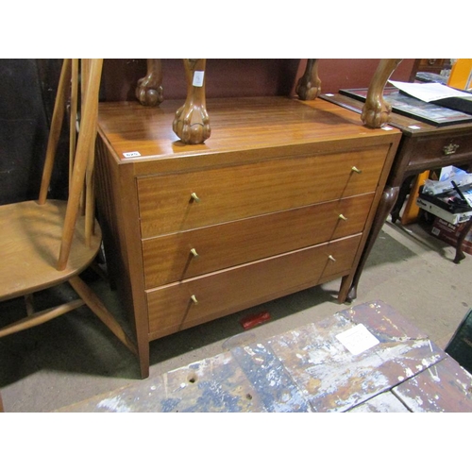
| the top drawer located at <254, 188> distance to camera (meters) | 1.4 |
| the teak chest of drawers depth value (meters) | 1.4 |
| farther of the carved ball and claw foot located at <193, 107> and the red object on floor | red object on floor |
| the point at <7, 134> camera distance (meters) | 1.6 |
| depth at the point at <383, 186> (meters) | 1.7 |
| distance the teak chest of drawers located at <232, 205> to the carved ball and claw foot located at <193, 107> (meters) | 0.3 |
